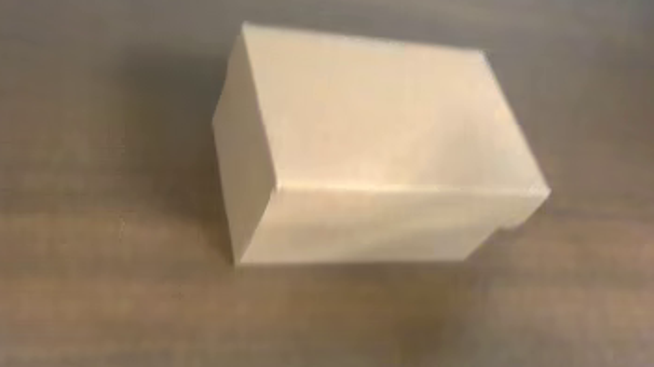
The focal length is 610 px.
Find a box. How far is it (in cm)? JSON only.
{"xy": [377, 164], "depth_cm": 37.2}
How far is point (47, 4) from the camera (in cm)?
51.4
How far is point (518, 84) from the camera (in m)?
0.639
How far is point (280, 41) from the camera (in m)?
0.412
